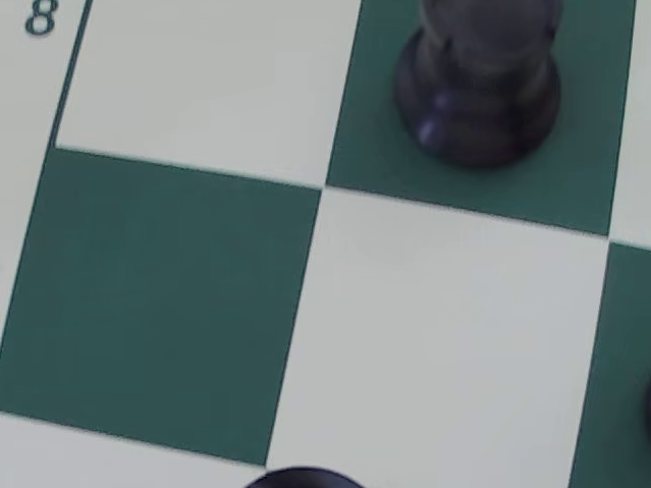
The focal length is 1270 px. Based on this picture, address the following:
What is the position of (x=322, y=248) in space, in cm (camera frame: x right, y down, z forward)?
(0.0, 0.1, 16.1)

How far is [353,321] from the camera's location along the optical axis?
159 millimetres

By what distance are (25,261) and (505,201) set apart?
6.3 cm

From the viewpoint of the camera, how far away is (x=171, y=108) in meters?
0.167

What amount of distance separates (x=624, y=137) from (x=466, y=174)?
0.022 meters

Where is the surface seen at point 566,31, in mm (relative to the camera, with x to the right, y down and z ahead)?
(33, -29, 166)

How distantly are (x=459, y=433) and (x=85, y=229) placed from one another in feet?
0.182

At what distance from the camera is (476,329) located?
0.518 ft

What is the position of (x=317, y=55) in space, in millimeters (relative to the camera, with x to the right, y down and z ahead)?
(-1, -25, 167)

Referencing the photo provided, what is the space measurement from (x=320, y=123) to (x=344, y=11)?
0.016 m

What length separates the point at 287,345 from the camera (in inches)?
6.26

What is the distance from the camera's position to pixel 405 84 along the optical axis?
0.521 feet

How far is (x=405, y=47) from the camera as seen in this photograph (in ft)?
0.530

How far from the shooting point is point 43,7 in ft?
0.563

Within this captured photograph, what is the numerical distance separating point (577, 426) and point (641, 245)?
25 millimetres

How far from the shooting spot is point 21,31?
17.1 cm

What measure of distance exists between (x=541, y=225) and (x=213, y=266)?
43 mm

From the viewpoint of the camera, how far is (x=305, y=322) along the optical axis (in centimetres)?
16.0
